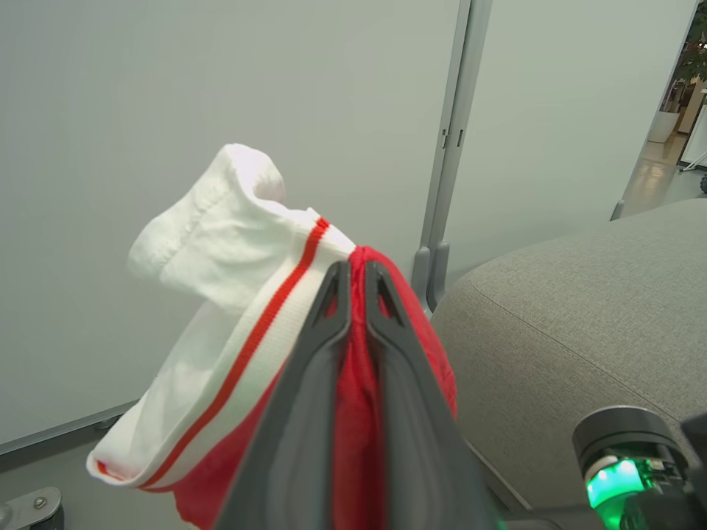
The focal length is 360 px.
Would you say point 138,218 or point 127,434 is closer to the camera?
point 127,434

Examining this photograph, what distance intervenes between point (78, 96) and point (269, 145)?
0.764 ft

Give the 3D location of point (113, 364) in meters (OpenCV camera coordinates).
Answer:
(-0.366, 0.152, 0.539)

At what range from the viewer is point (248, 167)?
4.65 inches

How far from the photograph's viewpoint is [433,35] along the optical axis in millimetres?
598

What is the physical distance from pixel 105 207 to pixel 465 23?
2.157ft

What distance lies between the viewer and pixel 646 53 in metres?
0.996

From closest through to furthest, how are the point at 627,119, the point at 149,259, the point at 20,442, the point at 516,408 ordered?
the point at 149,259, the point at 516,408, the point at 20,442, the point at 627,119

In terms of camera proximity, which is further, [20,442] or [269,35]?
[20,442]

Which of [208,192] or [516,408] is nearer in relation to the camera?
[208,192]

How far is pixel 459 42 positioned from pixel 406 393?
74.2 centimetres

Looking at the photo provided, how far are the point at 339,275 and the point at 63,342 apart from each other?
1.865 feet

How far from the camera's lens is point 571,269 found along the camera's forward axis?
520 mm

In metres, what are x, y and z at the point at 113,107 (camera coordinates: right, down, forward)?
(-0.278, -0.182, 0.398)

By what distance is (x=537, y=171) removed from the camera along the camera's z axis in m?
0.947

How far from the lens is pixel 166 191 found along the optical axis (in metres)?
0.473

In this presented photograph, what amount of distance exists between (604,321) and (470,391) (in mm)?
189

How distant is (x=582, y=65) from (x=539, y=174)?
0.894 ft

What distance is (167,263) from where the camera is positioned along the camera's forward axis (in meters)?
0.115

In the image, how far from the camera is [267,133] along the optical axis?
20.28 inches

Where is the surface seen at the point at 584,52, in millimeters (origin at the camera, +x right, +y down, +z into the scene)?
(556, -511, 837)

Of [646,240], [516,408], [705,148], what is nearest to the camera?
[516,408]

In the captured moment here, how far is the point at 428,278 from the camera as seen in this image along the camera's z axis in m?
0.895
